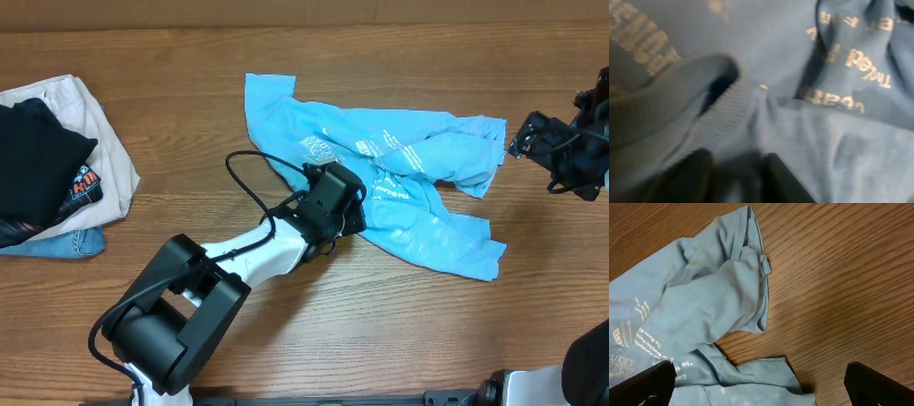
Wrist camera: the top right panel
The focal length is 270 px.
(1) Is the ribbed collar at <713, 98> within a radius of 0.046 m around the gripper fingertips?
Solution: yes
